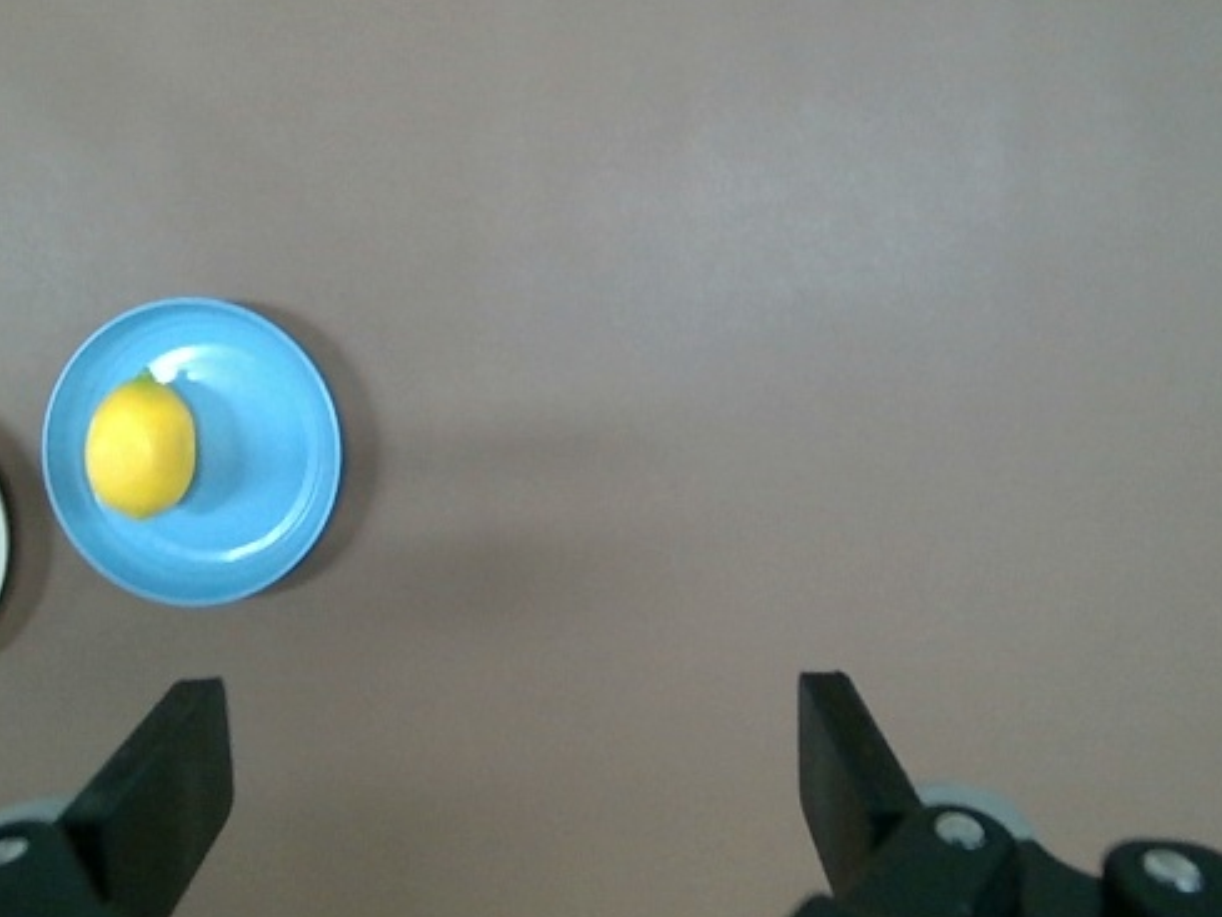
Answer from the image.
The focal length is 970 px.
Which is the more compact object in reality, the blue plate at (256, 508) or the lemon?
lemon
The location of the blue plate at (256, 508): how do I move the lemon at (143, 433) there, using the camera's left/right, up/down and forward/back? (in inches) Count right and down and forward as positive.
[2.0, 2.2, 2.1]
